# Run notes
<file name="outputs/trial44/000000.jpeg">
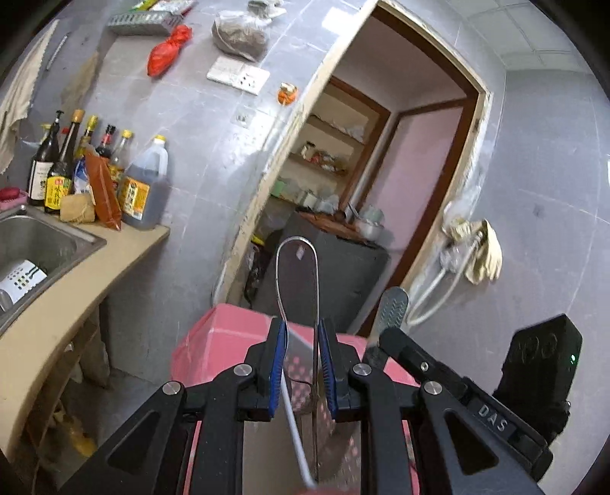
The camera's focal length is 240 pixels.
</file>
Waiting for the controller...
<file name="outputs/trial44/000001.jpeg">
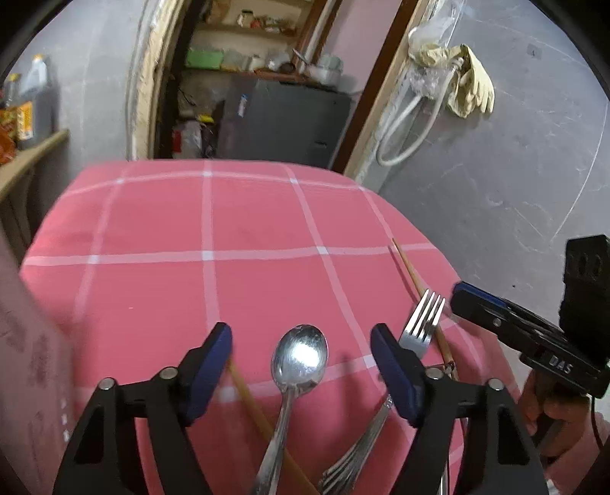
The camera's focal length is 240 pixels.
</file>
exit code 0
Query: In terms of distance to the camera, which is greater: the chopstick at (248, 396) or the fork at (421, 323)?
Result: The fork is more distant.
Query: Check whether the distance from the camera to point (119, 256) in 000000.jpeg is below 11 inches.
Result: no
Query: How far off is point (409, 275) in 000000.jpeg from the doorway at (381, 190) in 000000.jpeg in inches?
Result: About 37.2 inches.
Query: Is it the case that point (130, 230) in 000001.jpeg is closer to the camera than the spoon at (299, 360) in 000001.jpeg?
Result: no
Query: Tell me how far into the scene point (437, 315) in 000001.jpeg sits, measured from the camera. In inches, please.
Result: Point (437, 315) in 000001.jpeg sits about 6.8 inches away.
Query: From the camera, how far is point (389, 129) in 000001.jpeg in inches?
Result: Approximately 23.7 inches.
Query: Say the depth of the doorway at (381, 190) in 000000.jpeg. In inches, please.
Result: Roughly 65.0 inches.
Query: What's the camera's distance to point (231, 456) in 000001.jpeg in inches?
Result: Point (231, 456) in 000001.jpeg sits about 3.4 inches away.
